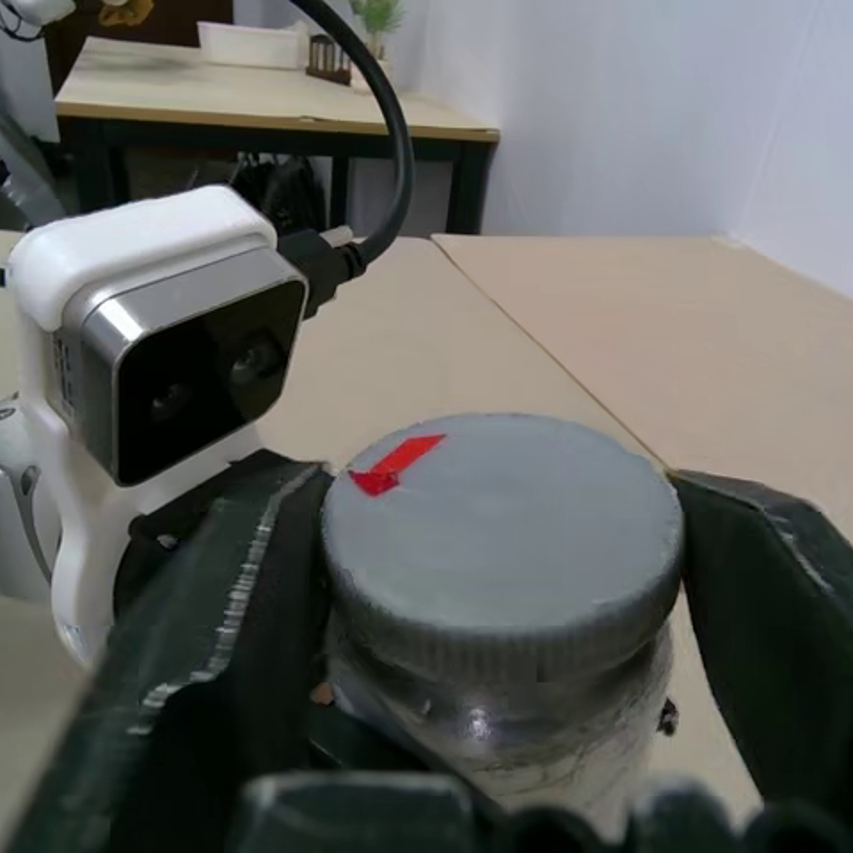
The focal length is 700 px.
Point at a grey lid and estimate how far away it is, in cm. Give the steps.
Pixel: (500, 516)
Edge pixels: (326, 548), (677, 548)
Size in pixels = 677 - 326 = 351 px
Actual size ≈ 4.2 cm
Depth = focal length * actual size / size in pixels = 700 * 4.2 / 351 = 8.4 cm
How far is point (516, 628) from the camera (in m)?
0.074
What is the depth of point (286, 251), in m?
0.149
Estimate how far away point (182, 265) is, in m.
0.115
